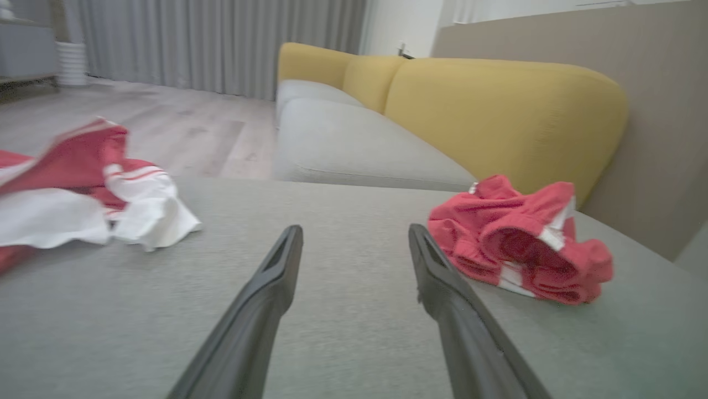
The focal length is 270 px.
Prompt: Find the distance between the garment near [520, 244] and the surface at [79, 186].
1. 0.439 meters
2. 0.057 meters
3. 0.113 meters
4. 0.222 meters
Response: 1

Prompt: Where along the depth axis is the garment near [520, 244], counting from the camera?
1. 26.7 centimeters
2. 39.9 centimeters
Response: 1

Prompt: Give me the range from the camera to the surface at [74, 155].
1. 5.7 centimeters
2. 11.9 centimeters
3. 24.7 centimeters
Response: 3

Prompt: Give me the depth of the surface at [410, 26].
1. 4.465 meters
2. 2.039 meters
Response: 2

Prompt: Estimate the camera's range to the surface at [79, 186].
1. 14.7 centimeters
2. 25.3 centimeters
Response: 2

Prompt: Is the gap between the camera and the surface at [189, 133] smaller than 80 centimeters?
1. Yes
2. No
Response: 2

